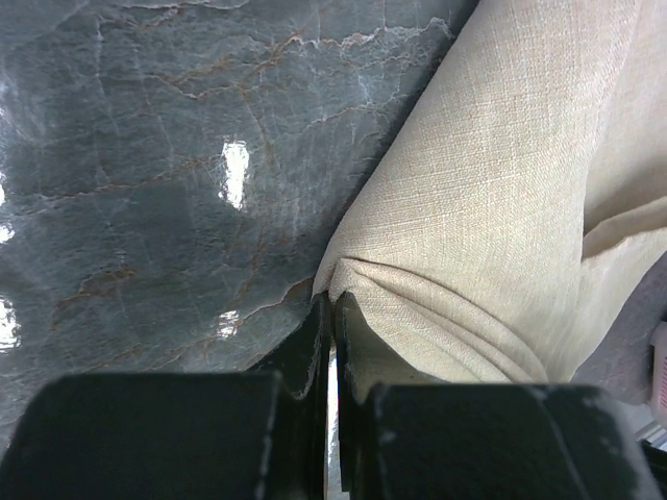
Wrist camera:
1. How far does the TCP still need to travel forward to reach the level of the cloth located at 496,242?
About 0.028 m, forward only.
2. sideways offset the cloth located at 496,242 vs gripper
For the cloth located at 496,242: 0.066 m to the right.
